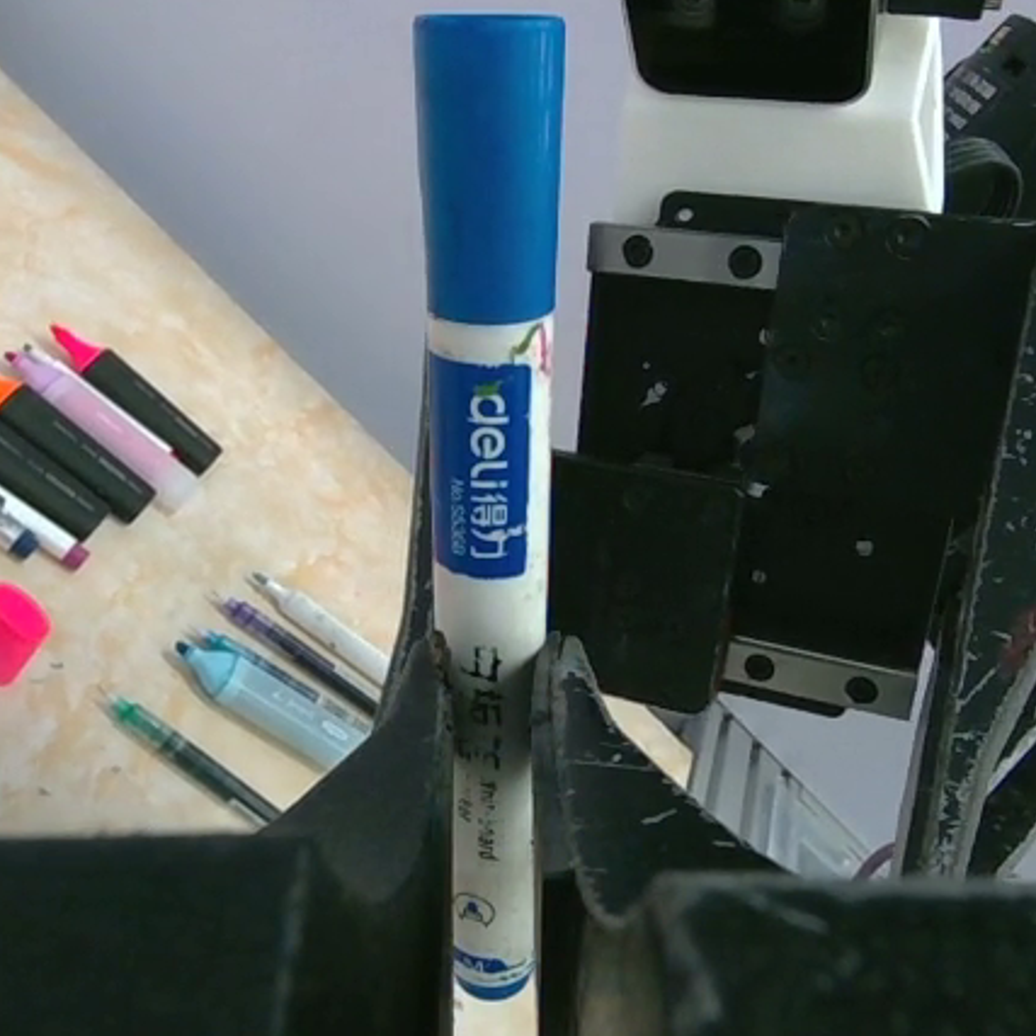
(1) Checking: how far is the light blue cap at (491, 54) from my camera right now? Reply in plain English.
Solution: The distance between the lens and the light blue cap at (491, 54) is 10.2 centimeters.
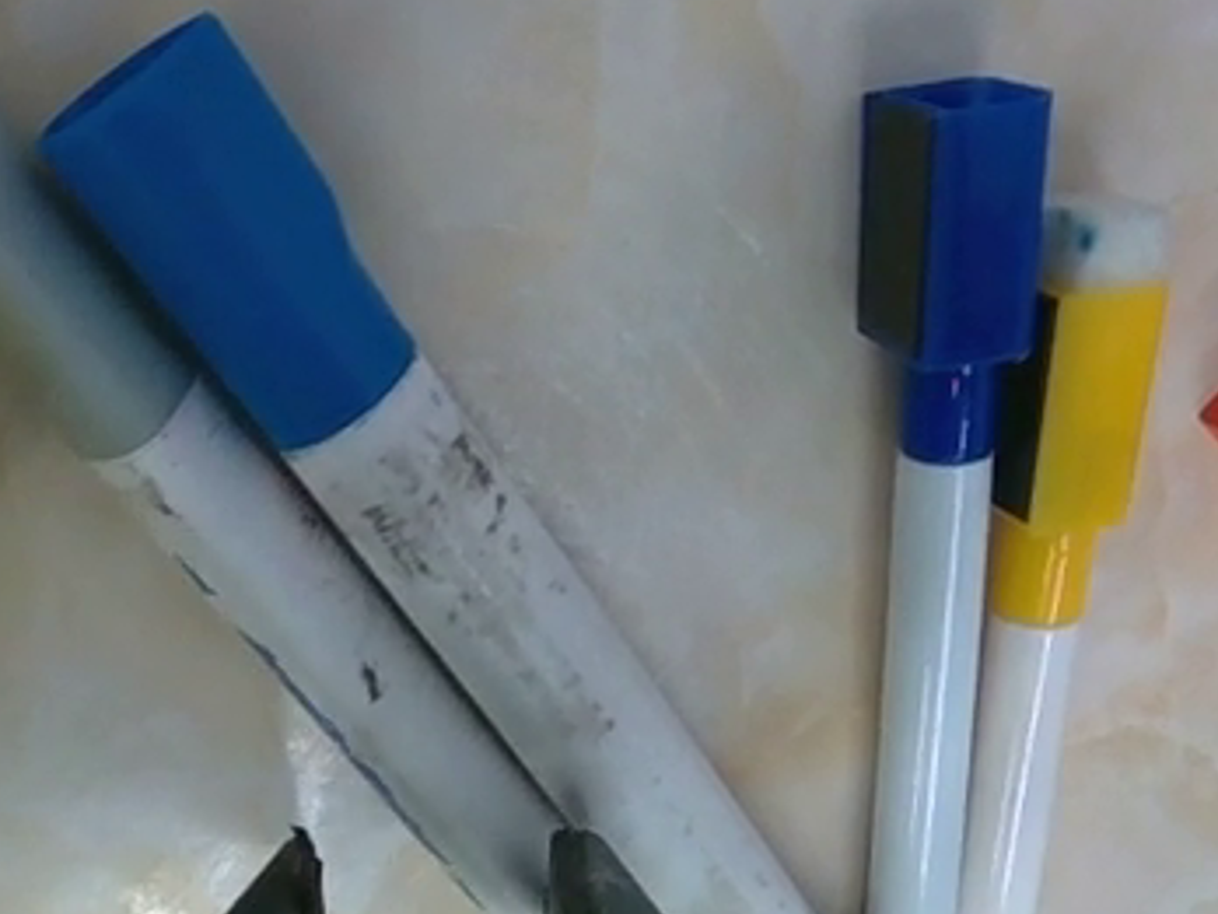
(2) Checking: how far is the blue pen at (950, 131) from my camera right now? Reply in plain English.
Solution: The distance between the lens and the blue pen at (950, 131) is 12.5 centimeters.
